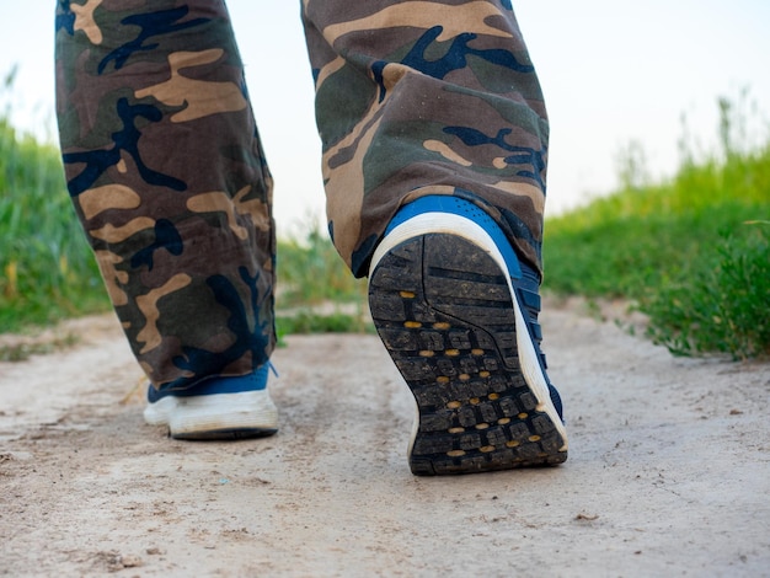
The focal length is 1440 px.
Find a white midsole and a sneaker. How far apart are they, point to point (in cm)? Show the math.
White midsole: at (522, 327), depth ≈ 93.2 cm
Sneaker: at (465, 340), depth ≈ 91.2 cm
Offset across the image ≈ 3.9 cm
Depth offset = 93.2 - 91.2 = 2.0 cm
Total distance = sqrt(offset across the image^2 + depth offset^2) = sqrt(3.9^2 + 2.0^2) = 4.4 cm
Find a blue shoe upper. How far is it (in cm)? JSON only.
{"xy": [506, 250], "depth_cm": 93.6}
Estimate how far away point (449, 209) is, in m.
0.909
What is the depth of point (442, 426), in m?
0.953
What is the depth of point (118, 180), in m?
1.154
